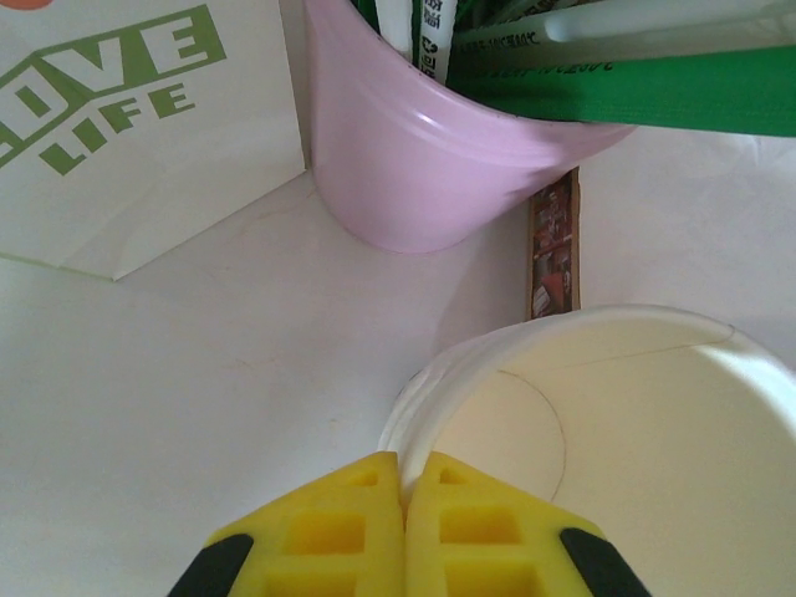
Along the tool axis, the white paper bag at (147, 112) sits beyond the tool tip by 8.0 centimeters.
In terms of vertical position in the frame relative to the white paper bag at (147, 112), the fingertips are further down.
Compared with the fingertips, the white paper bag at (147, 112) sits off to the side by 7.5 centimeters left.
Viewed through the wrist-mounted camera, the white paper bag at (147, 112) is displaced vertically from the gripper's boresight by 5.9 centimeters up.
